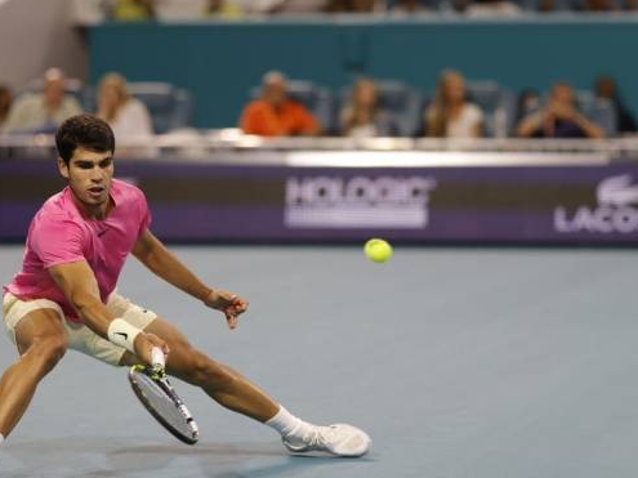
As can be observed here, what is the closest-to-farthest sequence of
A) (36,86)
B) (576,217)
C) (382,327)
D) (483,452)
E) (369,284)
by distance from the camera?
1. (483,452)
2. (382,327)
3. (369,284)
4. (576,217)
5. (36,86)

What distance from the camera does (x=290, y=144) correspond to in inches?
691

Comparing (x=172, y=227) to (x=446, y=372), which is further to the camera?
(x=172, y=227)

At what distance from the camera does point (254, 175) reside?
57.8ft

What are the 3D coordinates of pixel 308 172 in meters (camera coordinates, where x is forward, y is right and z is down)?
(17.45, -0.10, -0.65)

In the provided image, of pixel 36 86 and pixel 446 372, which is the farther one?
pixel 36 86

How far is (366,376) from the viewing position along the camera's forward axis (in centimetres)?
991

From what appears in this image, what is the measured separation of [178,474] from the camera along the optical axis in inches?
290

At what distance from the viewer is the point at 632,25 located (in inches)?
869

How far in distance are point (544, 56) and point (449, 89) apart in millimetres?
4773

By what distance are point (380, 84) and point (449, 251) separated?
397 cm

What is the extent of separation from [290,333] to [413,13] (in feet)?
40.2

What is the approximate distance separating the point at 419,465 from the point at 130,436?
146 cm

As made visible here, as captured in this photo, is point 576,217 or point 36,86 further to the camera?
point 36,86

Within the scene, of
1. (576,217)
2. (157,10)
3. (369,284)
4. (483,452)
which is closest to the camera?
(483,452)

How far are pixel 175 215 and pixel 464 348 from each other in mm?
7223

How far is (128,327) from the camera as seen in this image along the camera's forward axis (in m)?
6.32

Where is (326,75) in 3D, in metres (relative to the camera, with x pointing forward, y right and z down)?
(23.23, 0.10, -2.10)

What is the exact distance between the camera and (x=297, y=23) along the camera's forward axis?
23245 millimetres

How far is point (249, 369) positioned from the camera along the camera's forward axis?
33.5ft

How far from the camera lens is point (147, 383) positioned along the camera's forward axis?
6.65 metres

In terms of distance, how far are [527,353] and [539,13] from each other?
43.0 feet

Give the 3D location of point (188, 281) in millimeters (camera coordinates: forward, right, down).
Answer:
(7374, -527, 172)
